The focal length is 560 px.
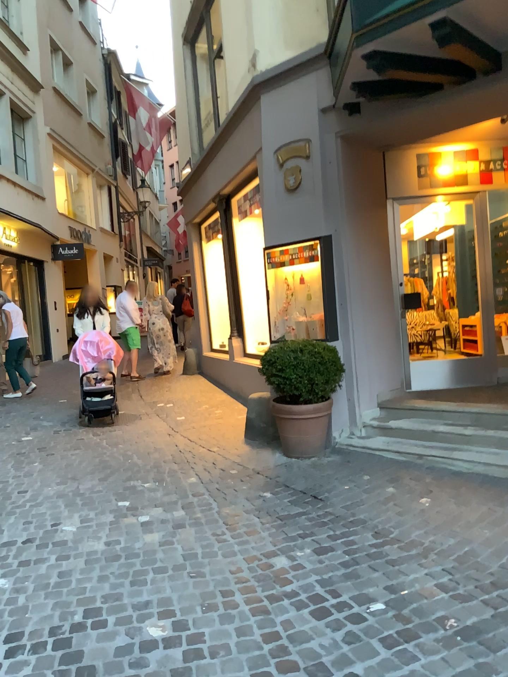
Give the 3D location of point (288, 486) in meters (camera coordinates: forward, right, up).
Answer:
(4.13, 0.26, -1.14)

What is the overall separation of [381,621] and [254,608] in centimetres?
56

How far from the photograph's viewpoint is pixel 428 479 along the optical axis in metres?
4.13

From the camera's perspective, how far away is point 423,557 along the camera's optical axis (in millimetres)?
2916

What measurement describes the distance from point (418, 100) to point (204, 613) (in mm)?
3937

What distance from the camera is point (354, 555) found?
2.98 metres

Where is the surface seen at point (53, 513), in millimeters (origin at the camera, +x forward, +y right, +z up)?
(3744, -1330, -1211)

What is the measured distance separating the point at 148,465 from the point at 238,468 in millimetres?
778

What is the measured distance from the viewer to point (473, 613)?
94.6 inches

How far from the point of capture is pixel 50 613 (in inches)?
99.9

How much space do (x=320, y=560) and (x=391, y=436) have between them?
85.2 inches

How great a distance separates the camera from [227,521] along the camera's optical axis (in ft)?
11.6

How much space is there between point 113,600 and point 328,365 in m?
2.65

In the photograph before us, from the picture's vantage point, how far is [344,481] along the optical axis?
4172 millimetres

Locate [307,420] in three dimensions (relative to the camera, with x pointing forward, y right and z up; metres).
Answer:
(4.73, 0.45, -0.75)

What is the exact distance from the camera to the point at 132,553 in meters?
3.12

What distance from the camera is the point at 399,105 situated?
452 centimetres
